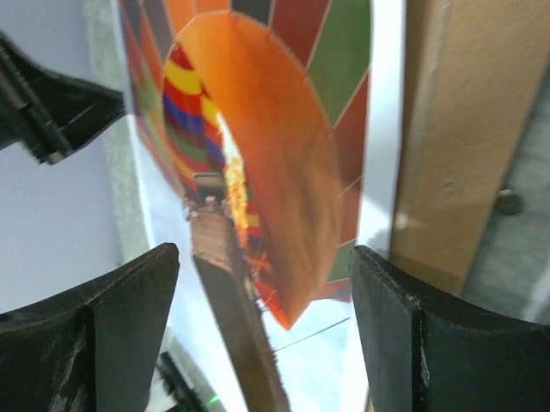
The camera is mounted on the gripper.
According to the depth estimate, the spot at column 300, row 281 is 202 mm from the camera.
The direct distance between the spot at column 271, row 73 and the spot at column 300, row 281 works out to 107 mm.
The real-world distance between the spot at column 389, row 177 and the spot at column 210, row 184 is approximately 150 mm.
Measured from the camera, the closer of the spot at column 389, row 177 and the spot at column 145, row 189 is the spot at column 389, row 177.
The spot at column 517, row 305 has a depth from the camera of 114 mm.
